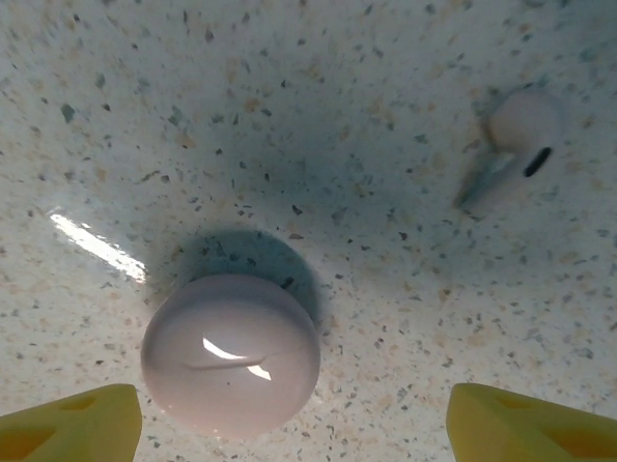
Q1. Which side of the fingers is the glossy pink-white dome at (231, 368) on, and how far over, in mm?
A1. left 16

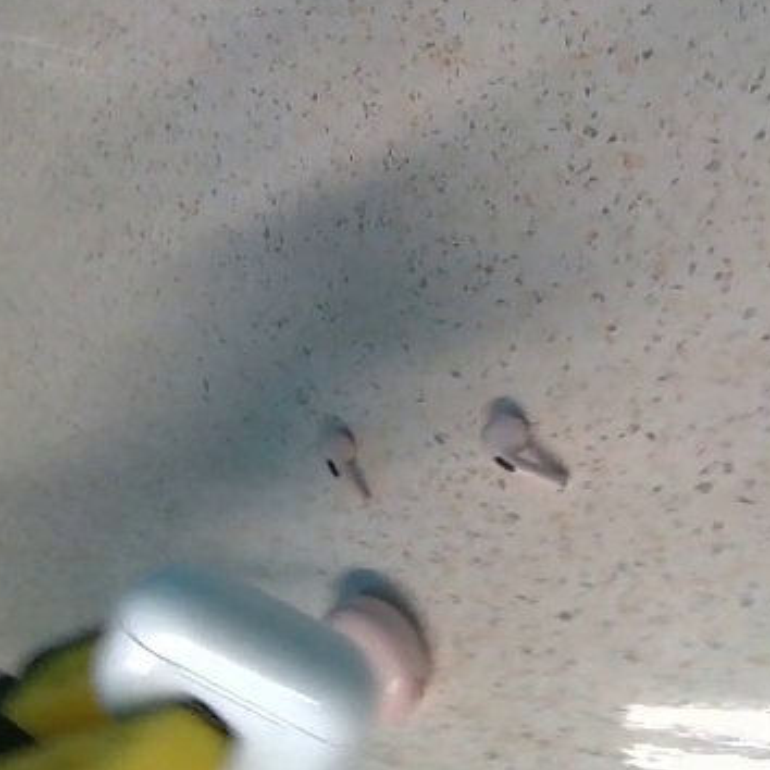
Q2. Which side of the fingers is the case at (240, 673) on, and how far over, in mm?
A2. left 28

